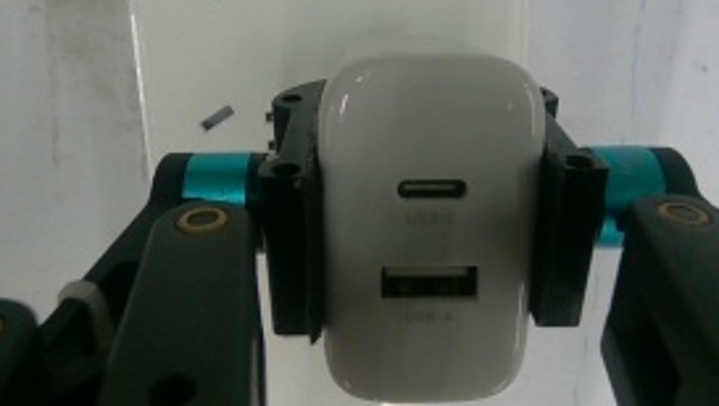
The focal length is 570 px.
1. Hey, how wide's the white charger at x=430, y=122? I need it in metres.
0.032 metres
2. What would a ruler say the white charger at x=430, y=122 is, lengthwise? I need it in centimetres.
5.7 centimetres
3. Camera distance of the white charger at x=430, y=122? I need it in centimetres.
8.4 centimetres
